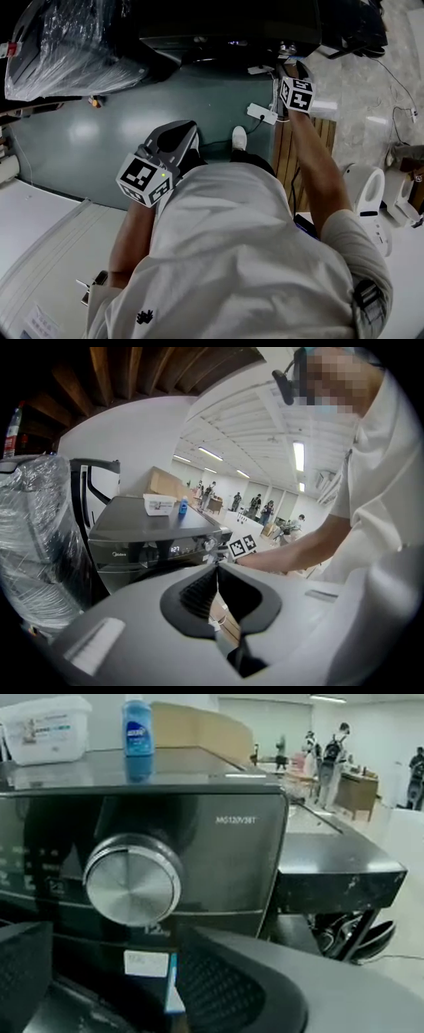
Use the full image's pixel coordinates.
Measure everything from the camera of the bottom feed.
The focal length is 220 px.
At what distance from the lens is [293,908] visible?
2.350ft

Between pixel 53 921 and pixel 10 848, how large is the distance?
74 mm

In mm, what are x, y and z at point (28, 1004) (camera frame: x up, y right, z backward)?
(-62, -64, -60)

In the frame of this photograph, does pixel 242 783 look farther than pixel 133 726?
No

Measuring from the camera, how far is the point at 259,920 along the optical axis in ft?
0.598

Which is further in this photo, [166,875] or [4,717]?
[4,717]

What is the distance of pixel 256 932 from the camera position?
0.617ft

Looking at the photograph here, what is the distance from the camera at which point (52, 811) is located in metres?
0.110

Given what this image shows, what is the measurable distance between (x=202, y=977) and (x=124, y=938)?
0.106 meters

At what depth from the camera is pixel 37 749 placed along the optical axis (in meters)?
0.231

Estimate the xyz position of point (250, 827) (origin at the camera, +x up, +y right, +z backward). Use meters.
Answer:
(0.022, 0.025, -0.143)

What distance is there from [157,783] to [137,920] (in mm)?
90

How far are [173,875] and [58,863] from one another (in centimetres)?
8.3

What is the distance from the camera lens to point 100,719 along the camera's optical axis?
3.690ft

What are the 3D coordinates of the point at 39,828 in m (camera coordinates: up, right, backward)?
(0.021, -0.114, -0.113)

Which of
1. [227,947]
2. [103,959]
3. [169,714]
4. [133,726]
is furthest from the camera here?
[169,714]

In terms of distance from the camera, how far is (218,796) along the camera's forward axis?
130mm

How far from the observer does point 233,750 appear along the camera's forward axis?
2.718 ft

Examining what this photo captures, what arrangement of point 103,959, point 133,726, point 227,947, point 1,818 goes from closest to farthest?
point 227,947
point 1,818
point 103,959
point 133,726

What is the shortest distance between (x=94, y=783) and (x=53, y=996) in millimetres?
205

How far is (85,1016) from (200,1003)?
0.547 feet

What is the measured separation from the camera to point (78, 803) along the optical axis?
0.112 m
